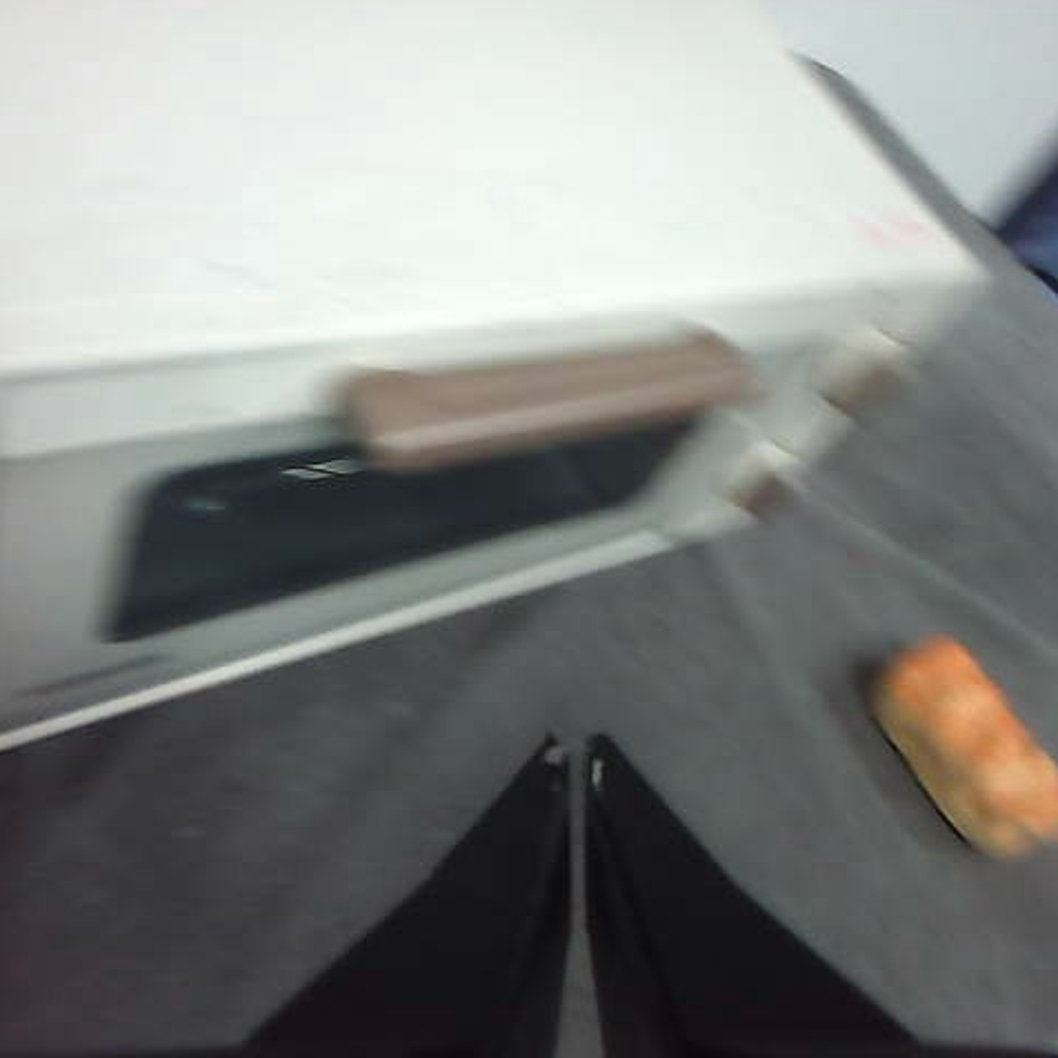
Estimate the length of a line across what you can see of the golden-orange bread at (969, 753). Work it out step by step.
Real size ≈ 5.8 cm
Edge pixels: (923, 788), (1019, 716)
Apparent size = sqrt((1019 - 923)^2 + (788 - 716)^2) = 120 px
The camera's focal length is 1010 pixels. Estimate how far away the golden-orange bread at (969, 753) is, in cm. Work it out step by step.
Depth = focal length * real size / apparent size = 1010 * 5.8 / 120 = 48.8 cm
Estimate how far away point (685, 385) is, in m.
0.296
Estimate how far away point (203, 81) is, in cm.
26.8
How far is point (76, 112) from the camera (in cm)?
24.1
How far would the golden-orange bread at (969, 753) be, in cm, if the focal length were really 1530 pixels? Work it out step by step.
Depth = focal length * real size / apparent size = 1530 * 5.8 / 120 = 74.0 cm
